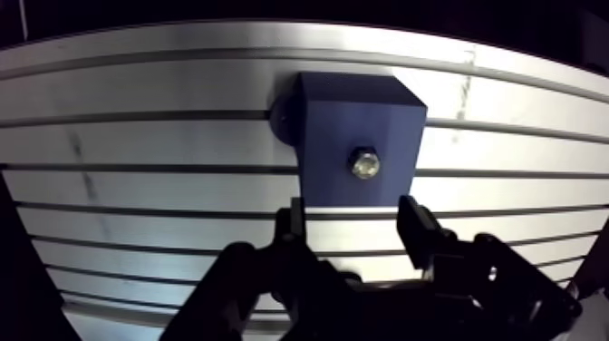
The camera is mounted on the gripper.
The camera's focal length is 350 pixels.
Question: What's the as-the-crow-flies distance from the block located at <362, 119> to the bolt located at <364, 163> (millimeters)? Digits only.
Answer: 27

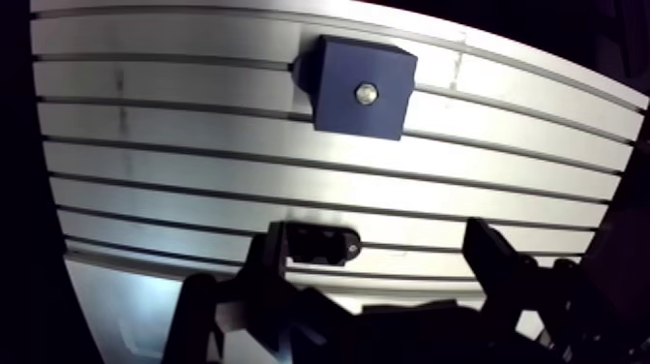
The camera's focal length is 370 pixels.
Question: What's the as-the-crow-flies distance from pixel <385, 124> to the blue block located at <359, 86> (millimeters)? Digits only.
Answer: 40

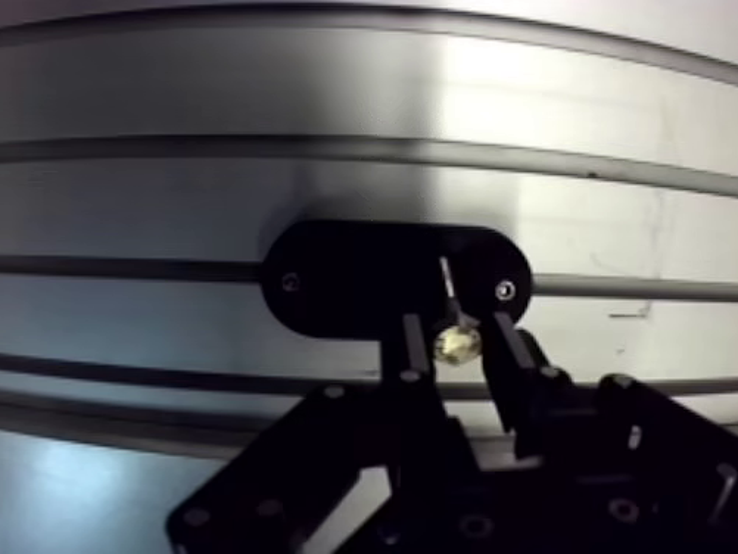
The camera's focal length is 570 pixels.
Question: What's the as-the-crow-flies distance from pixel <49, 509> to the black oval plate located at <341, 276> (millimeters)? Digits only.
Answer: 200

